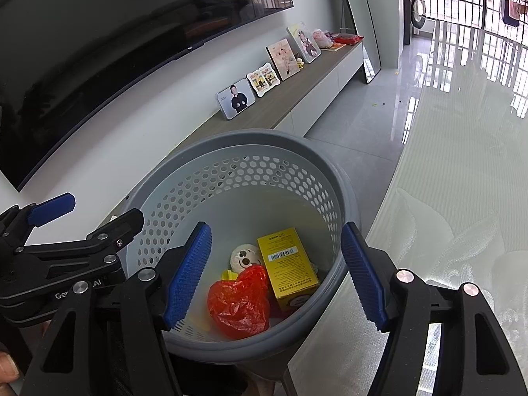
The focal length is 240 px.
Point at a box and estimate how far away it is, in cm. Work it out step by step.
Location: (293, 278)
Opposite edges: (268, 276), (310, 262)
Size in the image = √((310 − 268)² + (276 − 262)²) = 44 px
Physical size ≈ 6.3 cm
Distance from the camera = focal length × physical size / size in the image = 240 × 6.3 / 44 = 34.4 cm
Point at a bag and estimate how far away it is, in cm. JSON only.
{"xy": [238, 305], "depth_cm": 26.2}
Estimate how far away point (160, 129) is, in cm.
82.6
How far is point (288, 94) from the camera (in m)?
1.047
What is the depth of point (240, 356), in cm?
12.8
